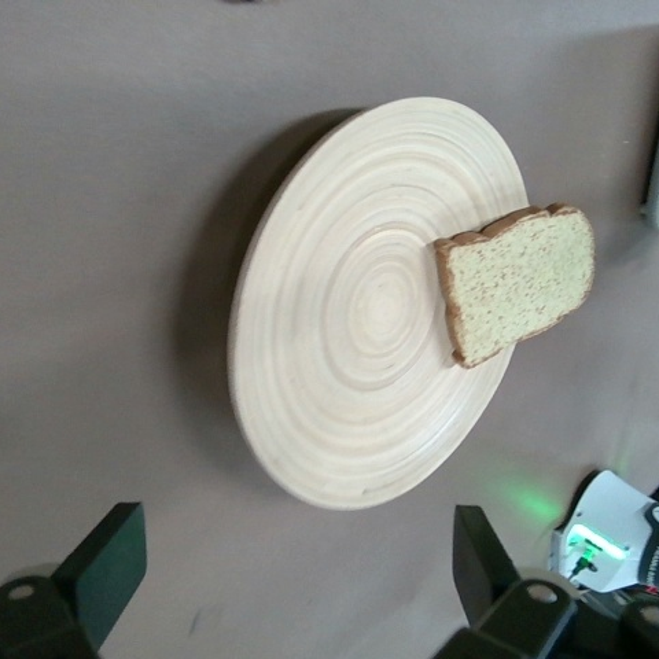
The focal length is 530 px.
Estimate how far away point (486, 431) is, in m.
0.60
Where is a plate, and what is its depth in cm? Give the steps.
Location: (341, 343)
Edge pixels: (353, 510), (394, 102)
Span in the image = √((394 - 353)² + (510 - 102)²) = 410 px
Actual span ≈ 28.6 cm
Depth = focal length · actual span / span in the image = 530 · 28.6 / 410 = 37.0 cm
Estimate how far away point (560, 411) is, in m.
0.72
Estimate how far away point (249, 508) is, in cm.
39.6
